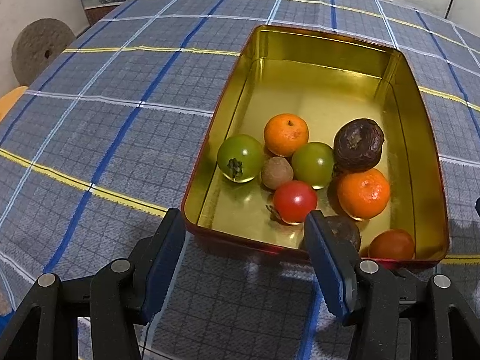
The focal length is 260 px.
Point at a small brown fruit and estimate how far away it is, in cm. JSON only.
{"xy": [277, 173], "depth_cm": 19.2}
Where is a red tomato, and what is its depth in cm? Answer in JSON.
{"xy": [295, 201], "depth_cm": 17.4}
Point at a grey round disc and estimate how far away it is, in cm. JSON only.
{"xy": [37, 51], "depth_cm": 107.8}
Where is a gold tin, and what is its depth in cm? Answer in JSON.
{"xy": [322, 37], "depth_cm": 26.9}
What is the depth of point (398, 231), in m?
0.153
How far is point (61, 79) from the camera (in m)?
0.323
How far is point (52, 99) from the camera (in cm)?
29.6
